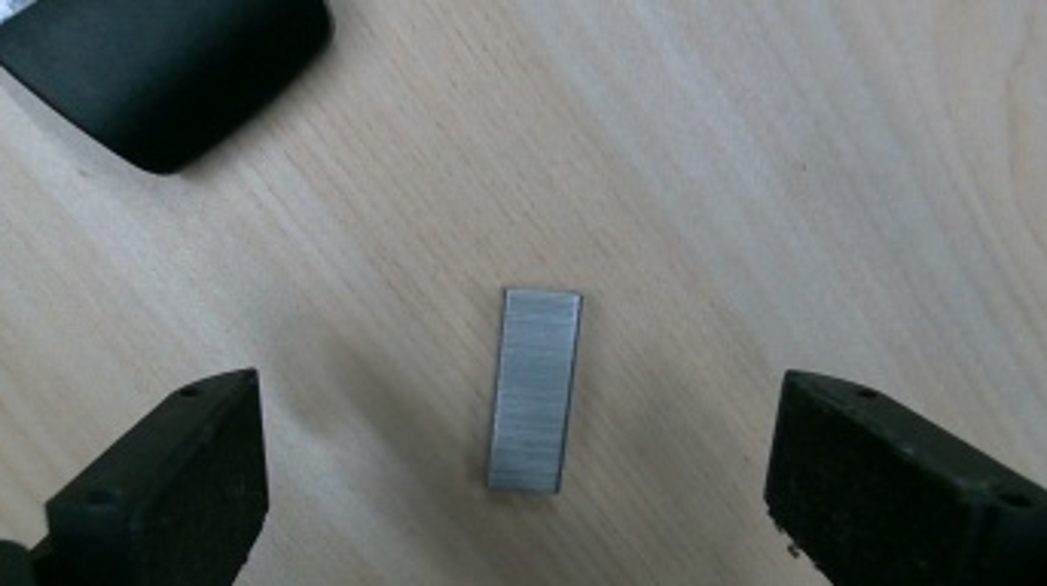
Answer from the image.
What distance is the grey staple strip near (544,312) from the camera at, in millimetres?
Answer: Around 113 mm.
Please work out how wide the grey staple strip near (544,312) is. In millimetres, please.
Answer: I'd say 12 mm.
What's the span of the grey staple strip near (544,312) along its longest direction, in millimetres?
Answer: Maybe 35 mm.
